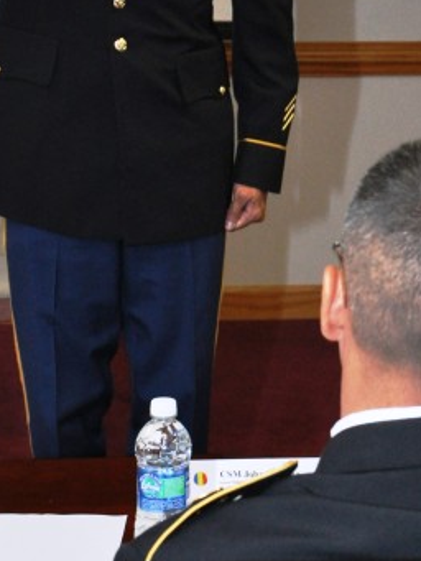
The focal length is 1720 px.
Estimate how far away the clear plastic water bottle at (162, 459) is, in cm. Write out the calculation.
Edge pixels: (163, 397), (162, 522)
Real size: about 13.9 cm
Size in pixels = sqrt((163 - 162)^2 + (522 - 397)^2) = 125 px
Distance from the camera = focal length * real size / size in pixels = 1720 * 13.9 / 125 = 191.3 cm
